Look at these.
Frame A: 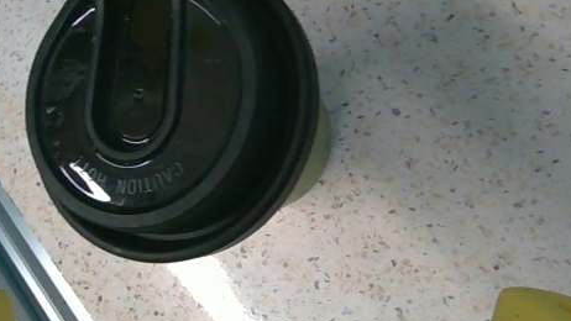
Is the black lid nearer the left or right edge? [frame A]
Left
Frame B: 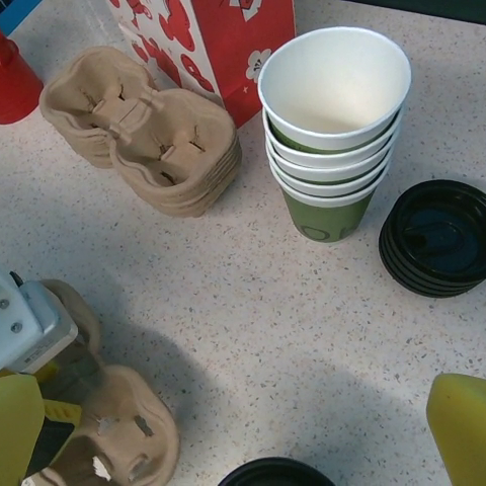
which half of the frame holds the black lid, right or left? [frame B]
Right
